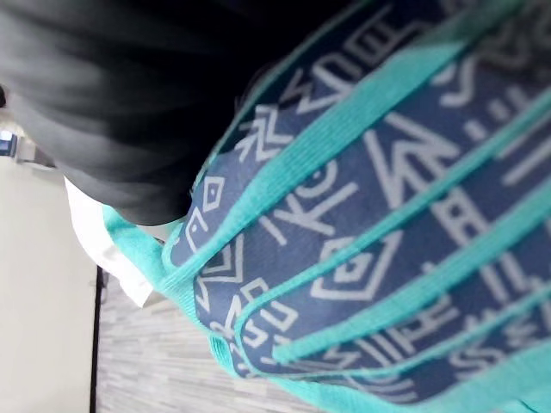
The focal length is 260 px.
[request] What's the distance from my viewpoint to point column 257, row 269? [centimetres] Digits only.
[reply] 6.1
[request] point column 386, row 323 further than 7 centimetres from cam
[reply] No.
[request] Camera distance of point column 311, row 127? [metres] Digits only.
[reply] 0.051
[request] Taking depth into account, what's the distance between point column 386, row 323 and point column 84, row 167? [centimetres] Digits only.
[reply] 7.3
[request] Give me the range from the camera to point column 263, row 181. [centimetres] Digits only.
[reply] 5.5
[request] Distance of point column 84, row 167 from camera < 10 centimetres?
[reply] Yes.
